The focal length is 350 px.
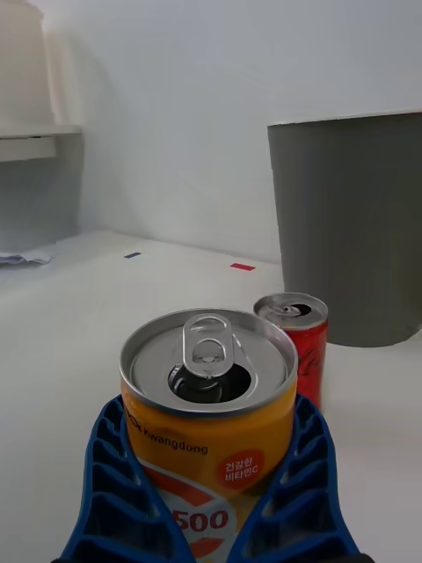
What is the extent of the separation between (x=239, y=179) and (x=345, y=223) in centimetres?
34.1

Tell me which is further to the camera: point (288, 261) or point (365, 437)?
point (288, 261)

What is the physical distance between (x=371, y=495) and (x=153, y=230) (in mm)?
703

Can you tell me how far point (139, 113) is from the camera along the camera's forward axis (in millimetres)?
728

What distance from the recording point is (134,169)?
799 millimetres

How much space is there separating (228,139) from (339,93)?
0.206m

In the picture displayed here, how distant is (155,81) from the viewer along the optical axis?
2.209 ft

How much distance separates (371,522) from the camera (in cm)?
20.9

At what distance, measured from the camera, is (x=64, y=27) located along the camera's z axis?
2.549ft

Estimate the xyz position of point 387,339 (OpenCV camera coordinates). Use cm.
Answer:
(19.0, 6.1, 36.7)

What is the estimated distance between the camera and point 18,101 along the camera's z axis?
0.775 metres

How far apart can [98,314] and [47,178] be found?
74.3 centimetres

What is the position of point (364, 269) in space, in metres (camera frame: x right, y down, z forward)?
(0.150, -0.012, 0.334)

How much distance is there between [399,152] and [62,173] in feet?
3.069

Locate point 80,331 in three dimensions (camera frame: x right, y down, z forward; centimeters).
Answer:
(-17.1, 6.5, 45.4)

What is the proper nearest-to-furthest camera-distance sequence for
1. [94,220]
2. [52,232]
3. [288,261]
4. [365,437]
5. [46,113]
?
[365,437] < [288,261] < [46,113] < [94,220] < [52,232]

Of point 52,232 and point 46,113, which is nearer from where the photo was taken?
point 46,113

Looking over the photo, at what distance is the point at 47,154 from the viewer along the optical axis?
0.931 meters

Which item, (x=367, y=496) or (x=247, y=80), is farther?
(x=247, y=80)

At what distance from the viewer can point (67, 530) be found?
0.219 m

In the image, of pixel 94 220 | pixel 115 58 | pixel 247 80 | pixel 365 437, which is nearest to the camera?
pixel 365 437

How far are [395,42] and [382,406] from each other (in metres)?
0.415

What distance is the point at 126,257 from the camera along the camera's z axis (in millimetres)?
723
